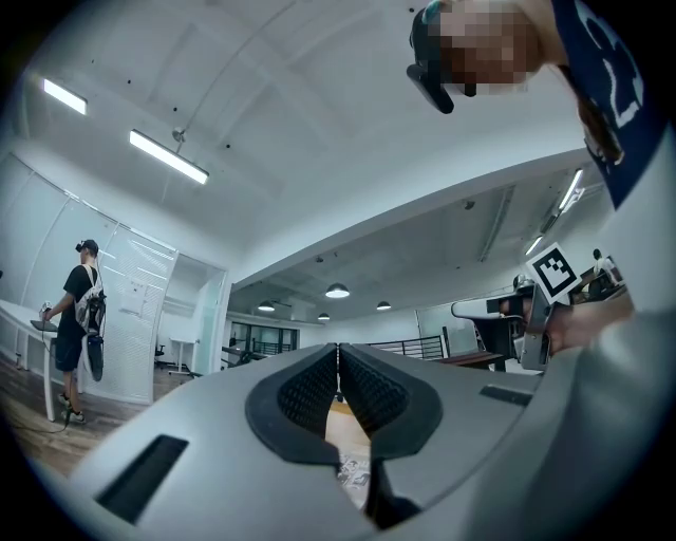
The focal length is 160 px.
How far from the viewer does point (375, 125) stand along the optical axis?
189.0 centimetres

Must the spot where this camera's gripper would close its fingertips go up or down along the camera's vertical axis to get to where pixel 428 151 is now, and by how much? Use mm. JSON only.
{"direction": "up", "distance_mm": 1263}

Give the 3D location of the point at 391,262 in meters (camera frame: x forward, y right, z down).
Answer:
(5.201, 1.805, -0.249)

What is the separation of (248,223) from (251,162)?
1424 millimetres

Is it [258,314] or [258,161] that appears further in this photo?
[258,314]

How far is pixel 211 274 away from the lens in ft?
9.52

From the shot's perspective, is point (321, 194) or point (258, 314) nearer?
point (321, 194)

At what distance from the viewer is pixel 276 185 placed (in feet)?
8.90

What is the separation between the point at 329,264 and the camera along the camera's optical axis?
199.80 inches

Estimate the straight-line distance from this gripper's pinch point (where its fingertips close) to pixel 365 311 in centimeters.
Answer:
715.2

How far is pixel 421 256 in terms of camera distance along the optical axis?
495.6cm

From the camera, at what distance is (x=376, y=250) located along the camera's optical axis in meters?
4.58

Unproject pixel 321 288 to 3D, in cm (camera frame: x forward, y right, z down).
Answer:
(684.9, -69.7, 82.8)

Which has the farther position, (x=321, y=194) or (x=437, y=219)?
(x=437, y=219)

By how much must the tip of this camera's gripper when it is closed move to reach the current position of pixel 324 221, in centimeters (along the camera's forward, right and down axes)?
(163.9, -15.3, -60.2)

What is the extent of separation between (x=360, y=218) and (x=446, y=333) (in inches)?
252.48

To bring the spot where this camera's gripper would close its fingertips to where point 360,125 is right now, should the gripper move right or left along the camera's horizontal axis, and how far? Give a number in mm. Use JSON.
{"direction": "right", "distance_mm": 339}

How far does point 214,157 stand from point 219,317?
9.077 ft

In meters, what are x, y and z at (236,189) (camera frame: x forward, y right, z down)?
(2.578, -1.955, -1.550)

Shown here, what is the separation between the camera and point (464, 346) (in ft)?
17.95

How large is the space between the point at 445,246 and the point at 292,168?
15.788 feet

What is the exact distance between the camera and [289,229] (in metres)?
2.15

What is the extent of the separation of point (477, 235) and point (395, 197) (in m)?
4.72

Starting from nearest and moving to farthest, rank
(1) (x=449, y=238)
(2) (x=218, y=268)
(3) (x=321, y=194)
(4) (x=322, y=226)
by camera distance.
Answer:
1. (4) (x=322, y=226)
2. (3) (x=321, y=194)
3. (2) (x=218, y=268)
4. (1) (x=449, y=238)

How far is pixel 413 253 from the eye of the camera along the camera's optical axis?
477.2cm

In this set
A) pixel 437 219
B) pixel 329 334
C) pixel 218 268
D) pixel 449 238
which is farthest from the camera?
pixel 329 334

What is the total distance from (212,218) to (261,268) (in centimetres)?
173.5
